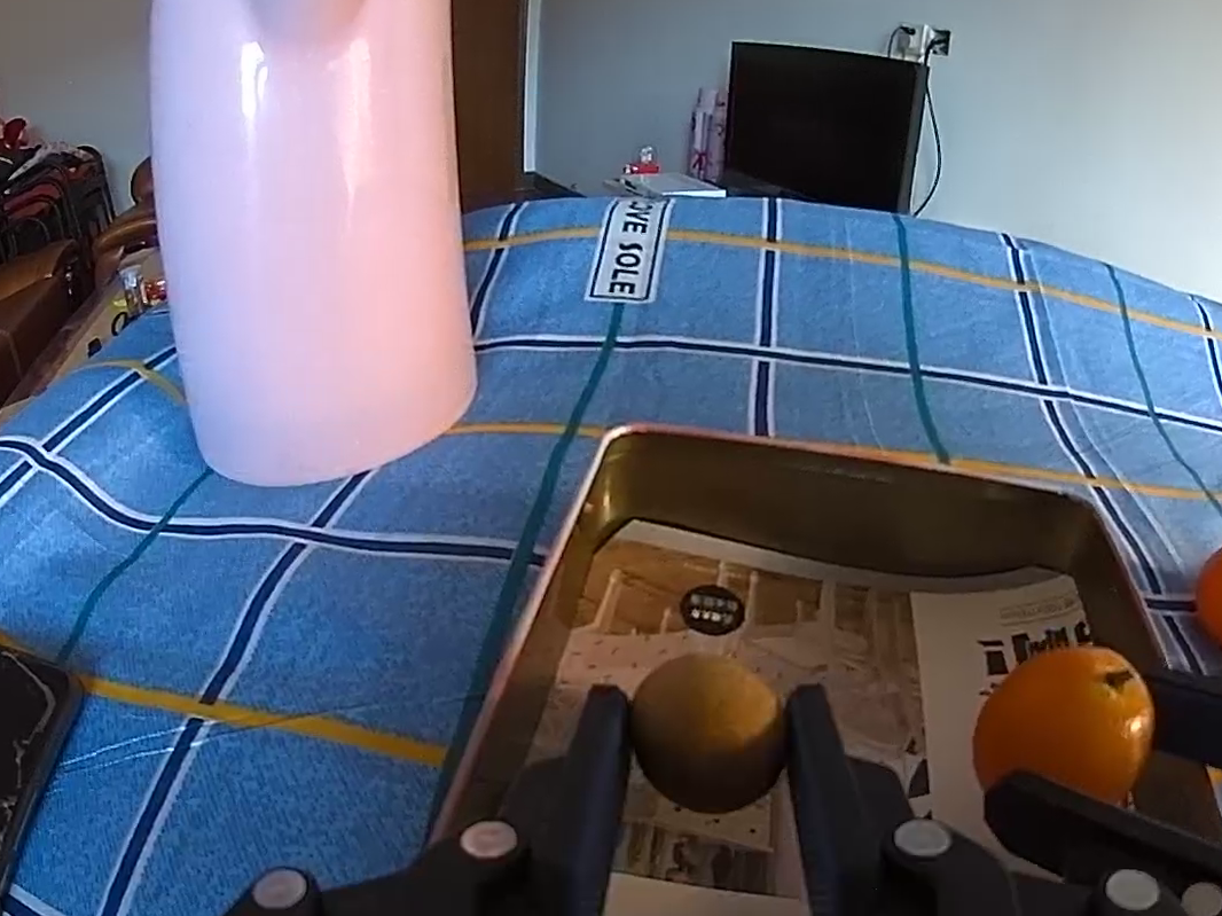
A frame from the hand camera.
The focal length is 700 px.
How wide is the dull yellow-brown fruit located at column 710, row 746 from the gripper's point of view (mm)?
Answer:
24
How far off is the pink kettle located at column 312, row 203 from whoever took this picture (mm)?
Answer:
189
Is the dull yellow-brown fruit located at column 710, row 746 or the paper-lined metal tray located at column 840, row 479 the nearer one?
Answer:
dull yellow-brown fruit
